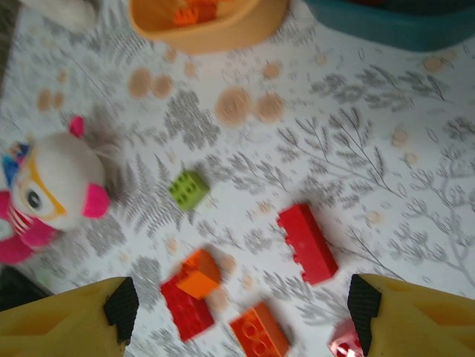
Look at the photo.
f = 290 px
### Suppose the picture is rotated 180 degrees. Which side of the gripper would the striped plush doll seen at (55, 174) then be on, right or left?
right

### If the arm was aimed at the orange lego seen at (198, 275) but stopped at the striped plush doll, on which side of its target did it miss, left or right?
left

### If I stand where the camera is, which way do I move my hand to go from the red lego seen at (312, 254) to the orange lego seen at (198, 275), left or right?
left

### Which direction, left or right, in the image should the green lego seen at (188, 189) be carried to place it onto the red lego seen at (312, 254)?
right

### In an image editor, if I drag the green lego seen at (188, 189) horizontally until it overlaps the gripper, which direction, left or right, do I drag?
right

